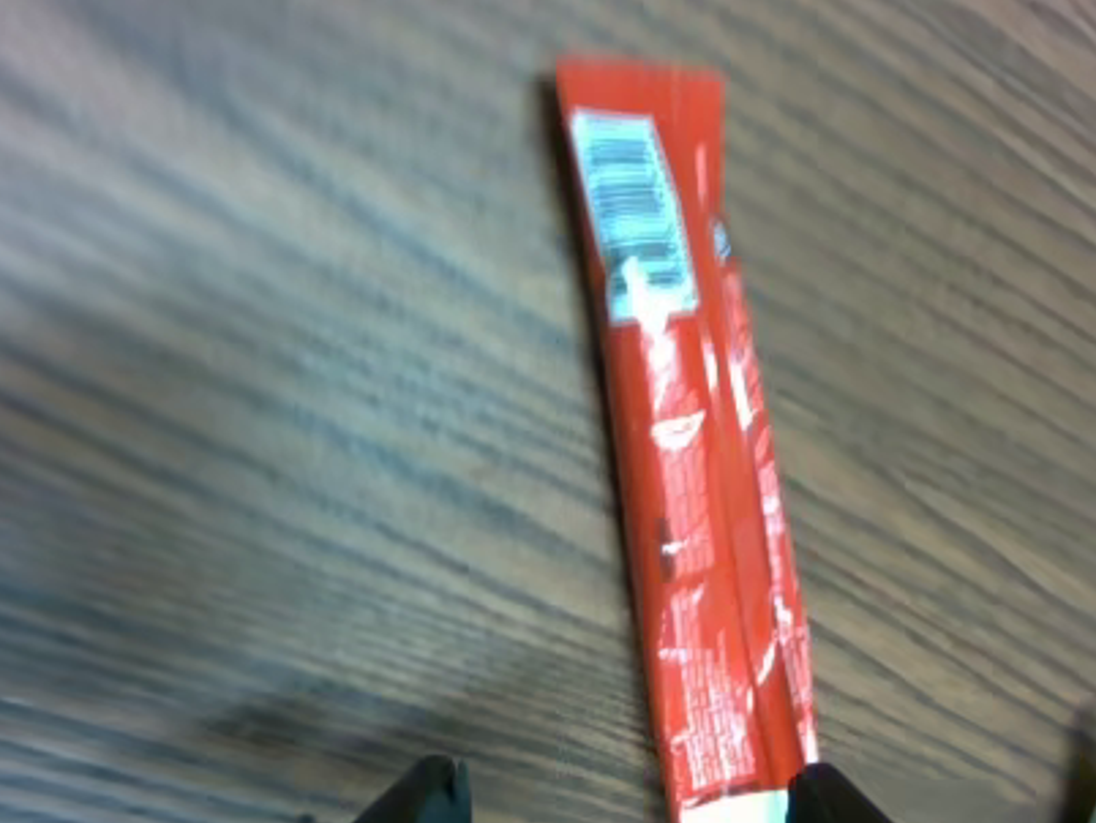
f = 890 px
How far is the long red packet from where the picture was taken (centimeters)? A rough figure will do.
15
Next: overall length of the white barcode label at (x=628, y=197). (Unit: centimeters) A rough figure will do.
3
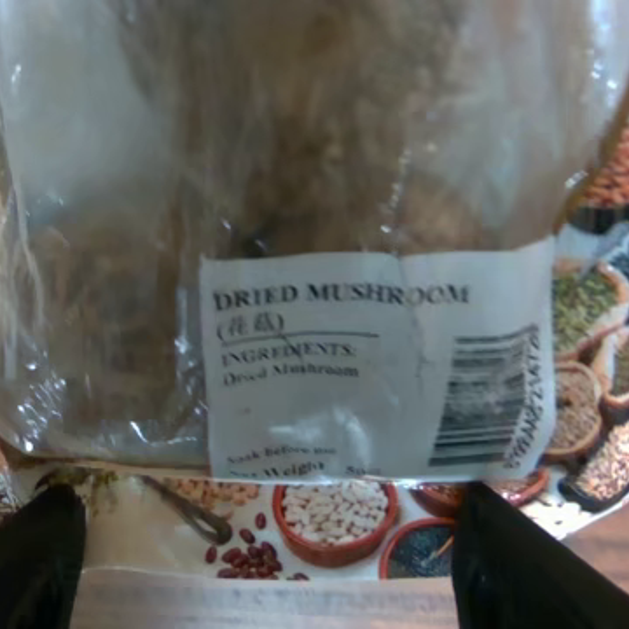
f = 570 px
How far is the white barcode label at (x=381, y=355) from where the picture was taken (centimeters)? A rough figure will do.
7
